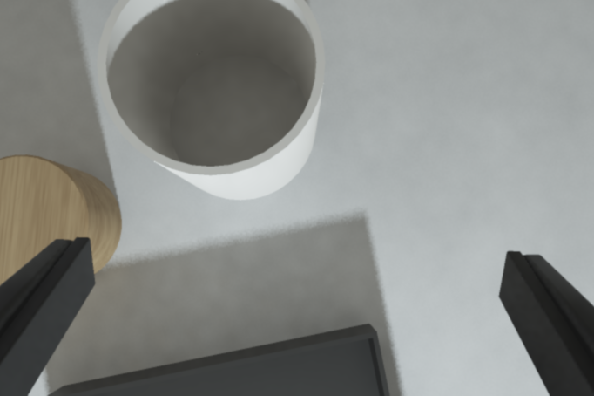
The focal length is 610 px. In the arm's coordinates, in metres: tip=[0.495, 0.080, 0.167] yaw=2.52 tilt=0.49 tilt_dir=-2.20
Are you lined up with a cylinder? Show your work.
Cylinder: at (30, 215)
Going straight down, the gripper lands at: (298, 253)
Gap right in the picture ≈ -0.114 m
Gap up in the picture ≈ 0.013 m
Picture right, in the arm's axes = (cos(yaw), sin(yaw)) = (cos(2.52), sin(2.52)) = (-0.813, 0.582)
Picture up, in the arm's axes = (-sin(yaw), cos(yaw)) = (-0.582, -0.813)
Move = gap right · picture right + gap up · picture up = -0.114 · (-0.813, 0.582) + 0.013 · (-0.582, -0.813) = (0.085, -0.077) m
New position = tip + move = (0.495, 0.080) + (0.085, -0.077) = (0.580, 0.003) m
Distance to move = √(0.085² + (-0.077)²) = 0.115 m
Lined up (within 0.02 m)? 0.115 ≥ 0.02, so no
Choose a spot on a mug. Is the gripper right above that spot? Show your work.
Mug: at (215, 79)
Going straight down, the gripper lands at: (298, 253)
Gap right in the picture ≈ -0.046 m
Gap up in the picture ≈ 0.086 m
Picture right, in the arm's axes = (cos(yaw), sin(yaw)) = (cos(2.52), sin(2.52)) = (-0.813, 0.582)
Picture up, in the arm's axes = (-sin(yaw), cos(yaw)) = (-0.582, -0.813)
Move = gap right · picture right + gap up · picture up = -0.046 · (-0.813, 0.582) + 0.086 · (-0.582, -0.813) = (-0.013, -0.097) m
New position = tip + move = (0.495, 0.080) + (-0.013, -0.097) = (0.482, -0.017) m
Distance to move = √((-0.013)² + (-0.097)²) = 0.098 m
Lined up (within 0.02 m)? 0.098 ≥ 0.02, so no
